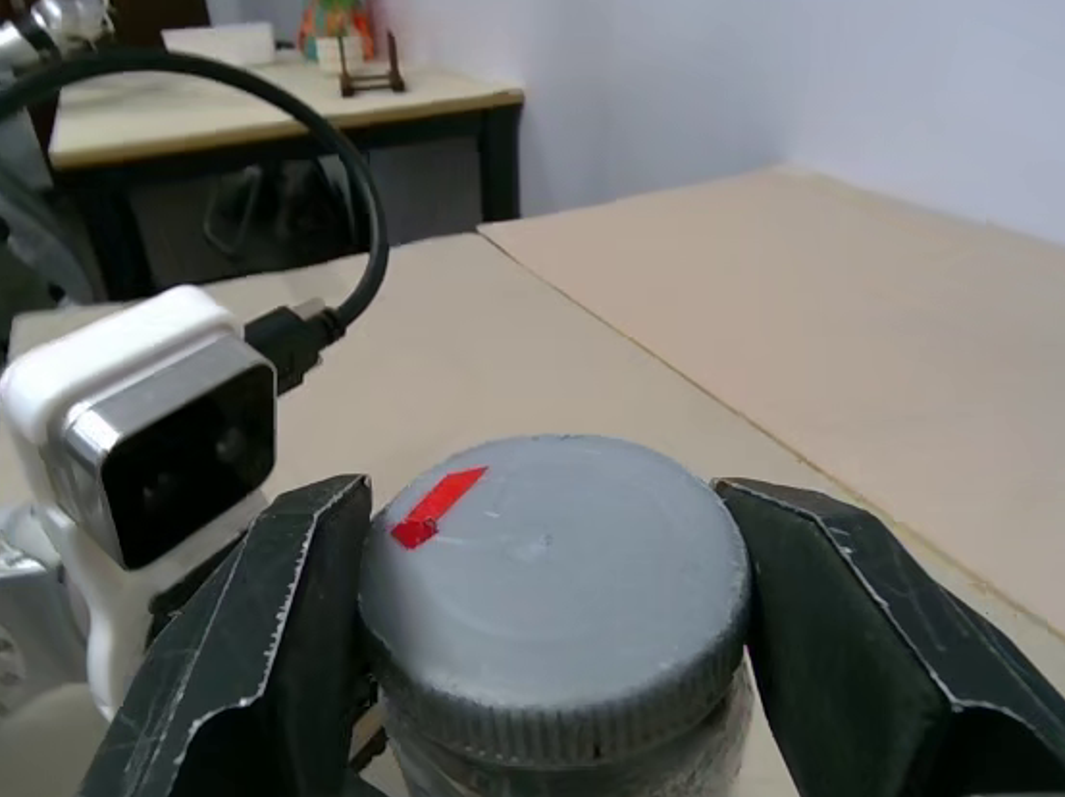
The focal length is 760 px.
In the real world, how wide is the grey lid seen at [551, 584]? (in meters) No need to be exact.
0.04 meters
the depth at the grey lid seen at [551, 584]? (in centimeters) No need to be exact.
9 centimeters
